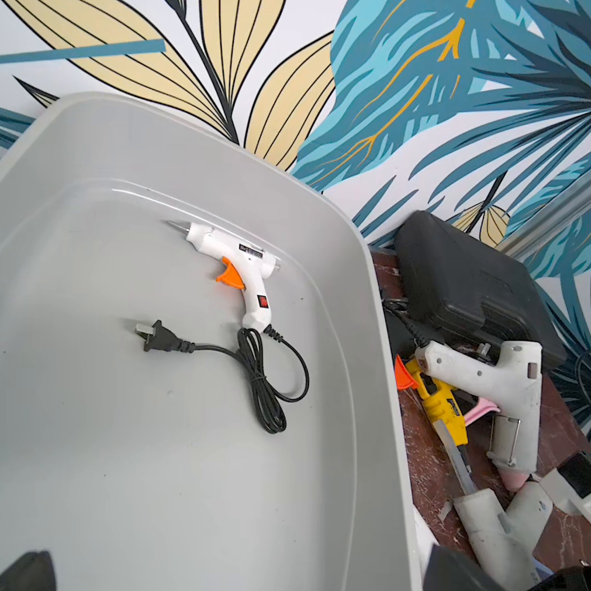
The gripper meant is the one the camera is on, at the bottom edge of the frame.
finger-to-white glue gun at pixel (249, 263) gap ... 35.6 centimetres
